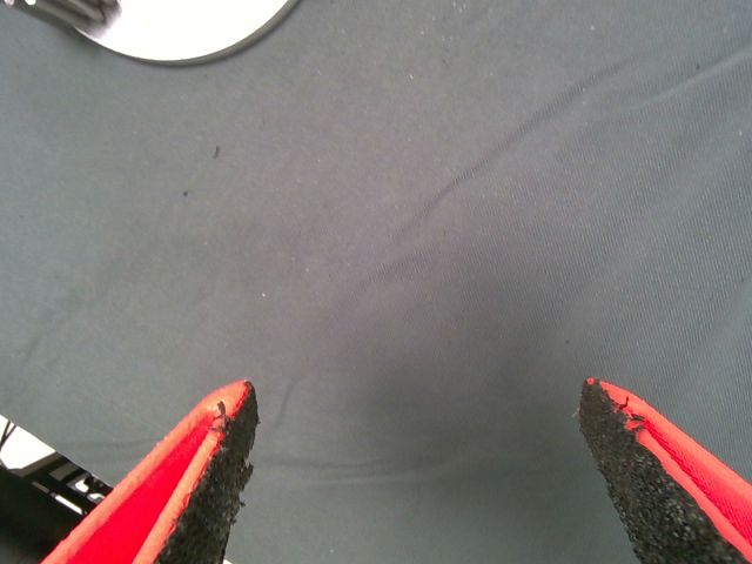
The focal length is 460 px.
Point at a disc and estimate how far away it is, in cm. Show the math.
Pixel: (149, 29)
Opposite edges: (79, 31), (267, 31)
Size in pixels = 267 − 79 = 188 px
Actual size ≈ 7.7 cm
Depth = focal length × actual size ÷ size in pixels = 460 × 7.7 ÷ 188 = 18.8 cm
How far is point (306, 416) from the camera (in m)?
0.21
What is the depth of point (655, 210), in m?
0.18
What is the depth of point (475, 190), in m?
0.19
